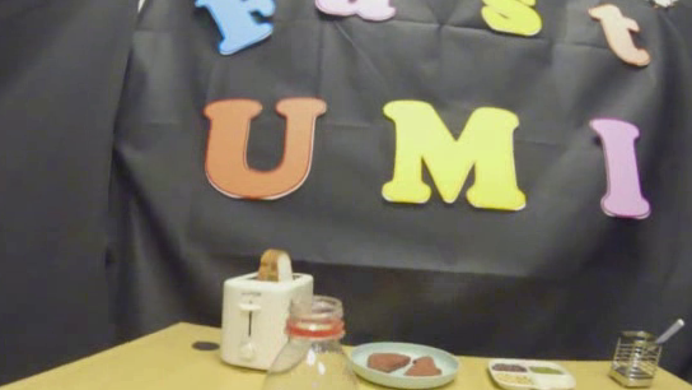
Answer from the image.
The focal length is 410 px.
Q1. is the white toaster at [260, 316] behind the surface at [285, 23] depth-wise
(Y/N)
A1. N

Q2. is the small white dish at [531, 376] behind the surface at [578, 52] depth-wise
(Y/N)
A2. N

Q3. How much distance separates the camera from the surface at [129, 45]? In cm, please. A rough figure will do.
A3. approx. 102 centimeters

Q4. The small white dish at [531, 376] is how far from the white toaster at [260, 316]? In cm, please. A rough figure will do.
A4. approx. 50 centimeters

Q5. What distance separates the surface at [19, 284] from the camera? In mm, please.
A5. approx. 673 millimeters

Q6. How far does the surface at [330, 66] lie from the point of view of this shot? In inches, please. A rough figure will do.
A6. approx. 42 inches

